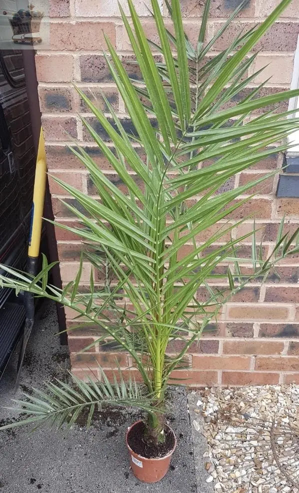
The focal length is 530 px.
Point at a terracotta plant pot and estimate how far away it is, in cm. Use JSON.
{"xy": [149, 464], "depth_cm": 163.3}
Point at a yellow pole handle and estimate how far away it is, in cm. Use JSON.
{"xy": [38, 200], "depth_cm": 184.5}
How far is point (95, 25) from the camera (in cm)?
156.6
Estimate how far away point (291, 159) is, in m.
1.715
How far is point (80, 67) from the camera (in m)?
1.607
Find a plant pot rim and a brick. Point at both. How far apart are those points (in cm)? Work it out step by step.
Plant pot rim: pixel (150, 458), depth: about 161.8 cm
Brick: pixel (154, 35), depth: about 157.7 cm
Difference across the image: about 126.5 cm
Depth difference = 161.8 - 157.7 = 4.1 cm
Distance = sqrt(difference across the image^2 + depth difference^2) = sqrt(126.5^2 + 4.1^2) = 126.6 cm
